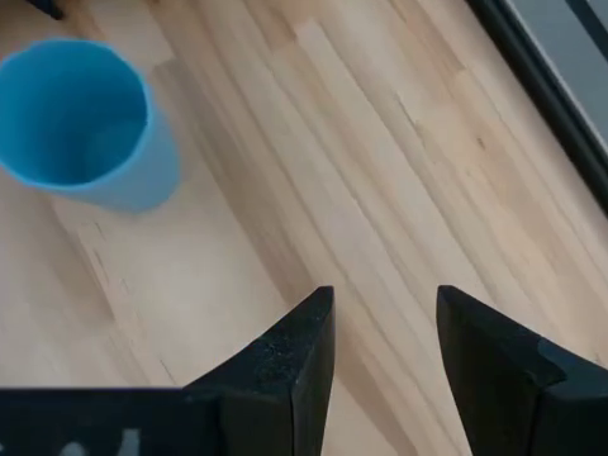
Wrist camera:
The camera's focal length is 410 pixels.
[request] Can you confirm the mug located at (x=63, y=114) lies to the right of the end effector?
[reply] No
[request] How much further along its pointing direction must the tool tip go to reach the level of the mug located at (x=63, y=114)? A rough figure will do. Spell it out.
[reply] Nineteen centimetres
